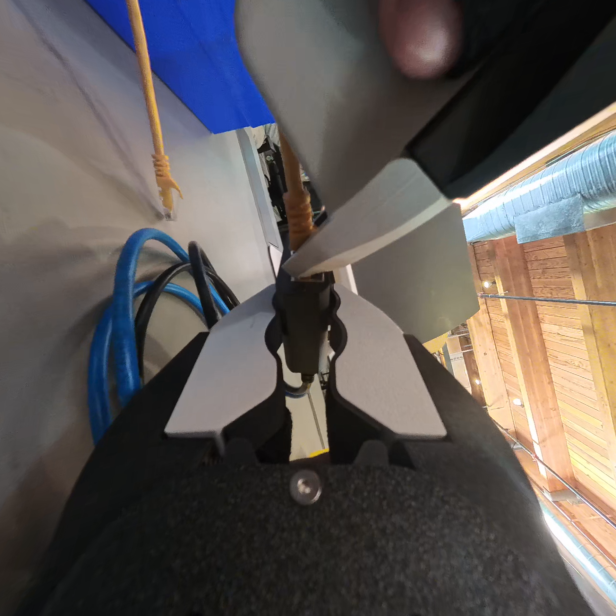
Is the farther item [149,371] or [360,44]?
[149,371]

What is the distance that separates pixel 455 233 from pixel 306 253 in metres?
0.680

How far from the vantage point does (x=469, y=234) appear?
3.344 meters

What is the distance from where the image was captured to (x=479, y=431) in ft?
0.207

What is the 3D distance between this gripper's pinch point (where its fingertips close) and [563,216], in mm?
2768

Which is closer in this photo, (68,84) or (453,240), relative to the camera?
(68,84)

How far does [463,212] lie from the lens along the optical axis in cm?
408.2

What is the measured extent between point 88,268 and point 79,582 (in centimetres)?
11.8

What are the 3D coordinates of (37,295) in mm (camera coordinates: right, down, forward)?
(-99, -5, 94)

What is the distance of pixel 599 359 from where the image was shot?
2.557 meters

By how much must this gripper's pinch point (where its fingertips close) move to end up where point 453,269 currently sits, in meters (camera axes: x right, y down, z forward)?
(0.345, -0.082, 0.468)

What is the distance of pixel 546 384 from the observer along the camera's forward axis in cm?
379.0

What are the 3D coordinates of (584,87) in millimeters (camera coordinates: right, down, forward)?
(38, -31, 36)

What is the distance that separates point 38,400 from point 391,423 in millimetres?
114

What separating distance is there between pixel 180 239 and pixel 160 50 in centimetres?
15.0

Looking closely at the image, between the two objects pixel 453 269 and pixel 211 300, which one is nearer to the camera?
pixel 211 300

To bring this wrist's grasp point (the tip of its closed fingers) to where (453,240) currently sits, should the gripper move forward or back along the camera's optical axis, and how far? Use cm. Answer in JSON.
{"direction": "forward", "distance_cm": 48.2}

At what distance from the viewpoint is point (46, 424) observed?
88 mm

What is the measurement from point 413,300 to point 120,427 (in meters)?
0.519

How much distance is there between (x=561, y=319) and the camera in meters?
3.352

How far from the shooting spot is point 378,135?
0.056 m

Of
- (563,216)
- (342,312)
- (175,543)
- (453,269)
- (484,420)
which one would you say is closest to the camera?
(175,543)

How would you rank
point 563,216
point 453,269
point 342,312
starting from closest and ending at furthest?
point 342,312, point 453,269, point 563,216

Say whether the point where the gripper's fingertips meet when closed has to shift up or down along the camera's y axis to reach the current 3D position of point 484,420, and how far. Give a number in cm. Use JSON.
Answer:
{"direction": "down", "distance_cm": 3.8}

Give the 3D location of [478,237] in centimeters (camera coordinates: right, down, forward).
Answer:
(209.7, -86.8, 318.4)

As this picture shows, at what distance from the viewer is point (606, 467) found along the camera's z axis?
3.225 metres

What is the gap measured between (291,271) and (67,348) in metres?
0.092
